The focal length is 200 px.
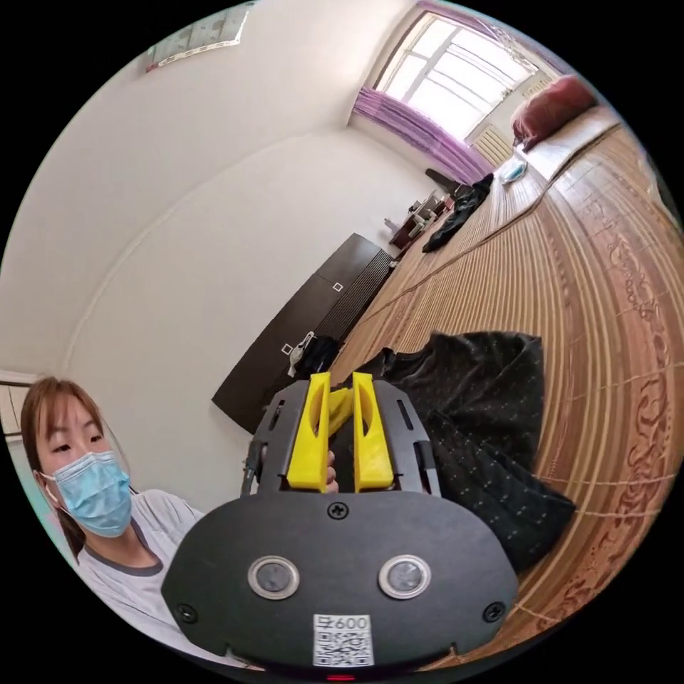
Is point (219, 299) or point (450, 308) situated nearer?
point (450, 308)

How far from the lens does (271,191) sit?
1921 mm

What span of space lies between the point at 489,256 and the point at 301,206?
236.9 cm

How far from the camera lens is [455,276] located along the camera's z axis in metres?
0.496

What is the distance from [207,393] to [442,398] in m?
1.863

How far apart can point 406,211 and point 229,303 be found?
104.65 inches

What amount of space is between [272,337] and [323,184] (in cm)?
216.7

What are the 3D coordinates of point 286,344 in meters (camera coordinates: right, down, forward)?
(-0.504, -0.060, 1.736)

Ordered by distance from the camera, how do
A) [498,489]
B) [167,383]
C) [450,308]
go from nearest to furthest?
[498,489] < [450,308] < [167,383]

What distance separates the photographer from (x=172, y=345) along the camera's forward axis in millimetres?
1490

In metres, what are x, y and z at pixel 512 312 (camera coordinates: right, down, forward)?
(0.262, -0.060, 0.241)

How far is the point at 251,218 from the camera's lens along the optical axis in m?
1.831

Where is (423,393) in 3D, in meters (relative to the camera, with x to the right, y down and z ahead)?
(0.144, 0.075, 0.338)

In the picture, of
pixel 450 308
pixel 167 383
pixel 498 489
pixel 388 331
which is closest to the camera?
pixel 498 489

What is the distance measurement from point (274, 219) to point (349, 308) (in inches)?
53.05

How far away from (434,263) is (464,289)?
40.1cm

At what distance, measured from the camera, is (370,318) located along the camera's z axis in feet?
3.792

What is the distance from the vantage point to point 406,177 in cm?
260.6

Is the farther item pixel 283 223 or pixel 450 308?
pixel 283 223

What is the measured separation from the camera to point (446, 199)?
1.942 m

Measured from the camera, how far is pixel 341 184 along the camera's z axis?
2206 mm

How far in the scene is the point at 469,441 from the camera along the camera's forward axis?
0.639ft
